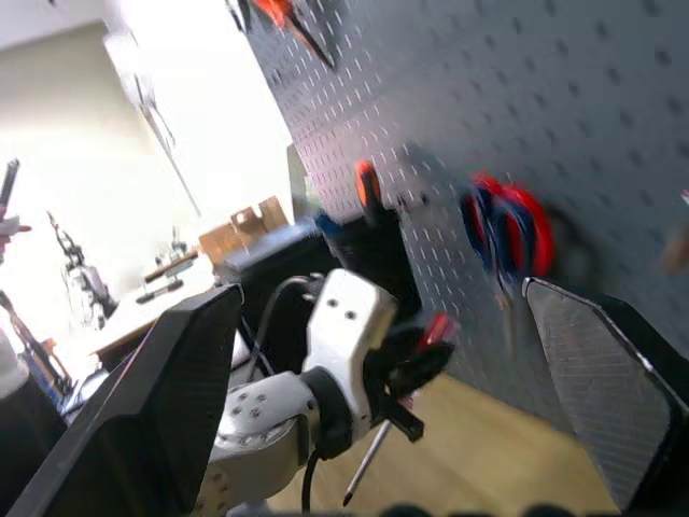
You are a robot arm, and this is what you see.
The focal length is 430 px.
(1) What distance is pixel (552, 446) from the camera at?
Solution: 41.5 cm.
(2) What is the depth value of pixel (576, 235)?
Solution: 29.5 cm.
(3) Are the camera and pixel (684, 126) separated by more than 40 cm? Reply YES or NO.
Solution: NO.
